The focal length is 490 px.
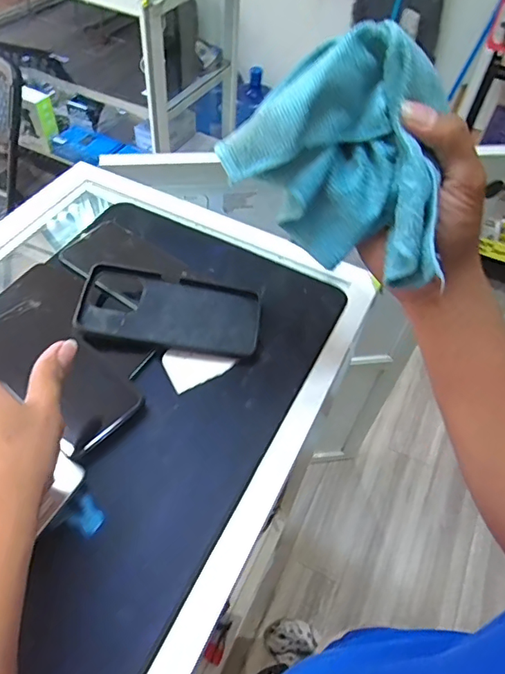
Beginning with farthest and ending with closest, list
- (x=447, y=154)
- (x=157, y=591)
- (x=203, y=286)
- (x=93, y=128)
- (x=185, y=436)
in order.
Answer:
(x=93, y=128) > (x=203, y=286) > (x=185, y=436) > (x=157, y=591) > (x=447, y=154)

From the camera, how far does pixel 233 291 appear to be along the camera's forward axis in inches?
18.94

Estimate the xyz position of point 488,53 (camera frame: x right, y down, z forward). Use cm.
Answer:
(81.1, -97.3, 166.7)

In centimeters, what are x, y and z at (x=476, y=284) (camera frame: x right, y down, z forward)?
(15.6, -3.6, 33.7)

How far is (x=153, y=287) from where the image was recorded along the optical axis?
1.540 ft

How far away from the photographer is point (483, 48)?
169.1 centimetres

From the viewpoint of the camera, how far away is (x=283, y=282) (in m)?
0.52

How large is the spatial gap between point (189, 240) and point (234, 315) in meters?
0.13

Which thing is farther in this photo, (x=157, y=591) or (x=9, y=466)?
(x=157, y=591)

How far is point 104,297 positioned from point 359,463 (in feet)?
3.85

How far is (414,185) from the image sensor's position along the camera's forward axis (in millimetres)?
296

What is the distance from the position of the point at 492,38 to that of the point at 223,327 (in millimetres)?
1739

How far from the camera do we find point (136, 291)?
0.48 meters

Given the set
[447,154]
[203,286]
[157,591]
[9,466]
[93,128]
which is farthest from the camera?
[93,128]

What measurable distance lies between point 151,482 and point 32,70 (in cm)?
145.9

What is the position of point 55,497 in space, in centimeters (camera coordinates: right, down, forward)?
(-13.9, 11.3, 34.3)

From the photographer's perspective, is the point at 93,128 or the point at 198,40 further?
the point at 198,40

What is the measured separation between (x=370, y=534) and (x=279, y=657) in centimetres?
42.0

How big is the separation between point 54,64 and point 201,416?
4.613 feet

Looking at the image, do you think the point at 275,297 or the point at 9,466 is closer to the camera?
the point at 9,466

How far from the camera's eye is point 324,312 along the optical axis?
0.49 m

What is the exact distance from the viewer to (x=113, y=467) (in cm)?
38.0

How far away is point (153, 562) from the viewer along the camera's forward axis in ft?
1.12
